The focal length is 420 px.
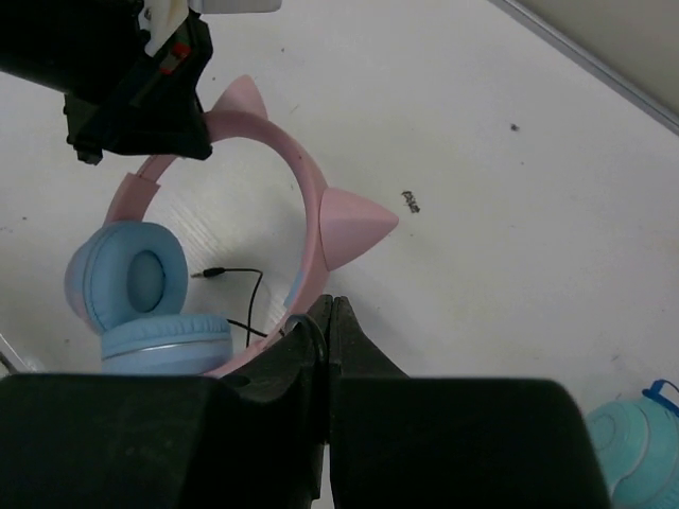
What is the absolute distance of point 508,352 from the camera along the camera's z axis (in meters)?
0.412

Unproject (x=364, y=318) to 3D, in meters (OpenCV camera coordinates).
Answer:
(0.015, 0.066, 0.412)

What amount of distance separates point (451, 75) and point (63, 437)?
562mm

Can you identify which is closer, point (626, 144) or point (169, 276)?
point (169, 276)

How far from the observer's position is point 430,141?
48.5 centimetres

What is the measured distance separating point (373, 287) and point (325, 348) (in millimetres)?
330

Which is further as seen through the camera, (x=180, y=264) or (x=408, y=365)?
(x=408, y=365)

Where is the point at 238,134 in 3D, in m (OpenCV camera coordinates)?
(-0.076, -0.080, 0.285)

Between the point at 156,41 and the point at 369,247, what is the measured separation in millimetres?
149

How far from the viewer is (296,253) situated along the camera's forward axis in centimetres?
42.8

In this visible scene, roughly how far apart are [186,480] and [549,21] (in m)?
0.704

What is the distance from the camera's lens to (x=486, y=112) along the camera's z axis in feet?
1.656

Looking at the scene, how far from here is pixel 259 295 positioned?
1.350ft

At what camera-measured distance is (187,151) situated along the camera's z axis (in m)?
0.296

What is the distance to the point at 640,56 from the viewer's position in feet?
1.721

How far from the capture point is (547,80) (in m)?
0.530

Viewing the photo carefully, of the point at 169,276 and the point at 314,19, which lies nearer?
the point at 169,276

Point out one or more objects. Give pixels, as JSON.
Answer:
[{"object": "thin black cable", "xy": [254, 301]}]
